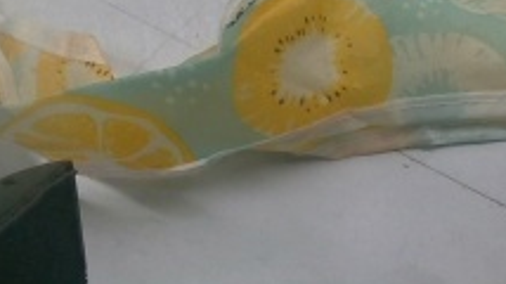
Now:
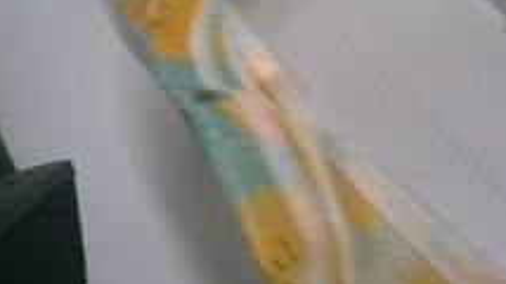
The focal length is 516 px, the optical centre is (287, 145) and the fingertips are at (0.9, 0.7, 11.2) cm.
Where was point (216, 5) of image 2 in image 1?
out of view
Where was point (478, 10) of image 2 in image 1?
out of view
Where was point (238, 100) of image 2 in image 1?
out of view
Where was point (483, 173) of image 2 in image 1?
[138, 18]
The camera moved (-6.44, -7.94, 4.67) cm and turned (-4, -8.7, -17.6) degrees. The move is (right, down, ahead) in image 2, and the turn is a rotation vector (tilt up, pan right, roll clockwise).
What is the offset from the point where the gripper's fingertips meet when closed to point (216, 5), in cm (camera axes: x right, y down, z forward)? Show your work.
Same point in image 1: out of view, so can't triangulate
Depth ≈ 15.4 cm
Right of the camera = (x - centre x) · depth / focal length = (216 - 287) · 15.4 / 516 = -2.1 cm
Down from the camera = (y - centre y) · depth / focal length = (5 - 145) · 15.4 / 516 = -4.2 cm
Offset = (right, down, depth) - fingertips = (-2.1, -4.2, 15.4) - (0.9, 0.7, 11.2) = (-3.0, -4.9, 4.2) cm
Between the fingers? no
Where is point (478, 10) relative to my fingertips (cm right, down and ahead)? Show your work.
Same point in image 1: out of view, so can't triangulate
Depth ≈ 17.4 cm
Right of the camera = (x - centre x) · depth / focal length = (478 - 287) · 17.4 / 516 = 6.4 cm
Down from the camera = (y - centre y) · depth / focal length = (10 - 145) · 17.4 / 516 = -4.6 cm
Offset = (right, down, depth) - fingertips = (6.4, -4.6, 17.4) - (0.9, 0.7, 11.2) = (5.5, -5.3, 6.2) cm
Between the fingers? no
